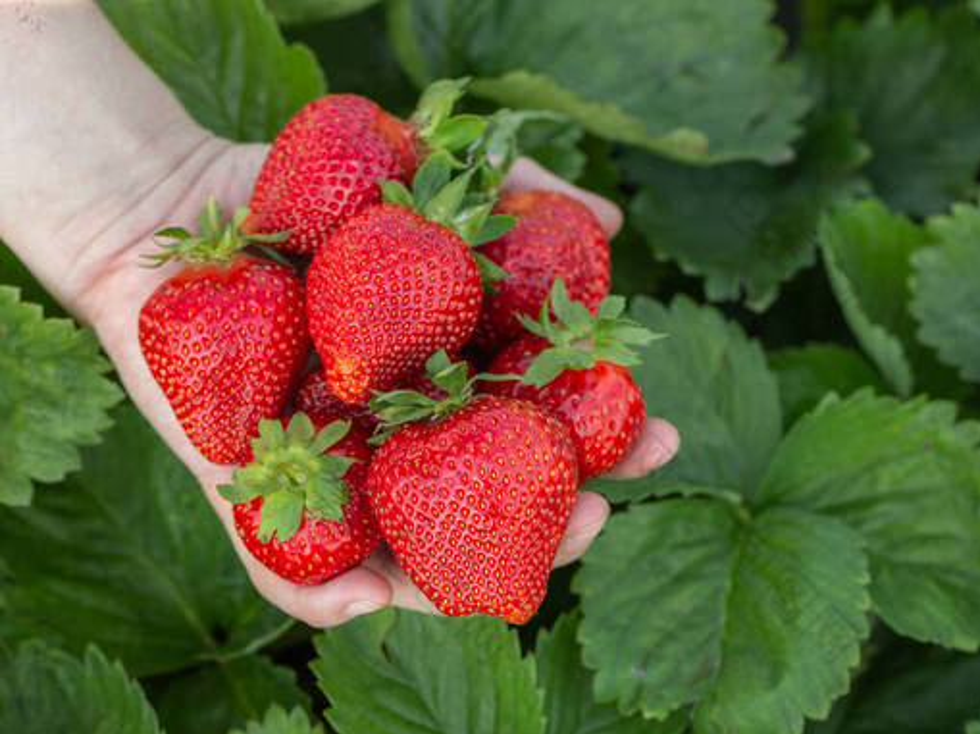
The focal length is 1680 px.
The camera sees the green strawberry calyx at pixel [582, 336] at a depth of 404 millimetres.
As far as I can tell, the strawberry at pixel [474, 496] is 389 millimetres from the camera.
The 3D distance between the strawberry at pixel [474, 496] and the green strawberry calyx at pixel [582, 336] comes to 47 millimetres.
The depth of pixel [118, 309] is 454 millimetres.
